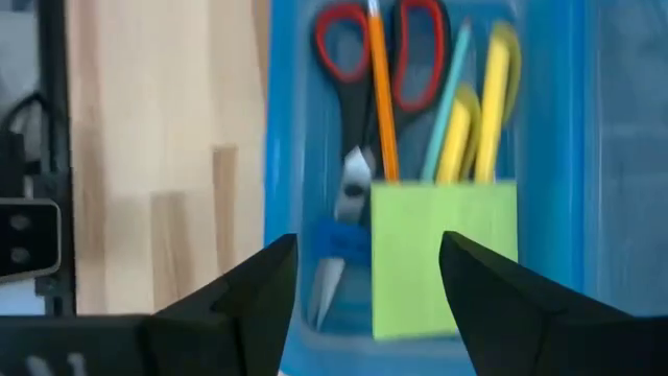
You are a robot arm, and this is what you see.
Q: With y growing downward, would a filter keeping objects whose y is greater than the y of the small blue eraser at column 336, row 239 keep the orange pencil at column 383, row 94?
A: No
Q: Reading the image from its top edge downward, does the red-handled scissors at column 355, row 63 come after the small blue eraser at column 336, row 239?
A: No
